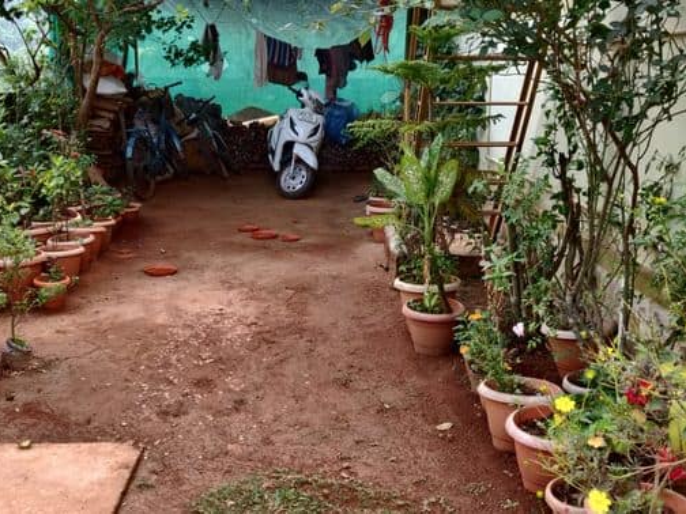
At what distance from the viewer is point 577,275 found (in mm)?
3181

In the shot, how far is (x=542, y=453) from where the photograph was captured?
254 cm

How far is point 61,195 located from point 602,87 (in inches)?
154

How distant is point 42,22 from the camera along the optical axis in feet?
21.0

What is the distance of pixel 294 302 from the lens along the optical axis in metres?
4.82

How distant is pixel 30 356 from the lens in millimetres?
3731

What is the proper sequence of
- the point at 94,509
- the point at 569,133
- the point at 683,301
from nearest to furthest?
1. the point at 683,301
2. the point at 94,509
3. the point at 569,133

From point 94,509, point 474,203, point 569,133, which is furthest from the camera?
point 474,203

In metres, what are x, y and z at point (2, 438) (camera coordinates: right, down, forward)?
(-1.32, 0.70, 3.00)

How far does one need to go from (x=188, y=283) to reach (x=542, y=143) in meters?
2.72

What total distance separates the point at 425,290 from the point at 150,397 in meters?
1.47

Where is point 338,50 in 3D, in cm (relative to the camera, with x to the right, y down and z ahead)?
(-6, -256, 967)

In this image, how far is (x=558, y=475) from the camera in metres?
2.15

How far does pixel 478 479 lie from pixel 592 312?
86cm

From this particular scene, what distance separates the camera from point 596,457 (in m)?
2.12

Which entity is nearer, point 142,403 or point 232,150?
point 142,403

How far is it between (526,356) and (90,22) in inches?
187

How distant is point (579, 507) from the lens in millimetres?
2241

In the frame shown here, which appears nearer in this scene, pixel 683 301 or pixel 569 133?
pixel 683 301

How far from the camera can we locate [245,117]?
9.97m

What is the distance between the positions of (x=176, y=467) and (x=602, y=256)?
2.00m

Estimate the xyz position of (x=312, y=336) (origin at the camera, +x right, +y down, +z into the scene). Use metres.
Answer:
(-0.17, 0.43, 4.21)

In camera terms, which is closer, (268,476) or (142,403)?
(268,476)
